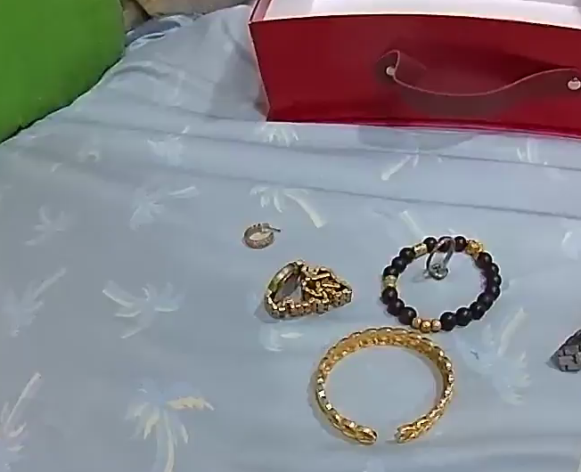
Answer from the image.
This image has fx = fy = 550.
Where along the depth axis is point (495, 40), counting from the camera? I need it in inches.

13.2 inches, roughly.

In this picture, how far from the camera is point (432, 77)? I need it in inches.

I'd say 14.4 inches.

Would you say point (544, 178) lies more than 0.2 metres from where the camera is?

Yes

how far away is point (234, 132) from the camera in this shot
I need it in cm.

Approximately 42.0 centimetres.

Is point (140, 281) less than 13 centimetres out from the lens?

No

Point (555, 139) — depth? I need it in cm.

Around 36.5 centimetres.

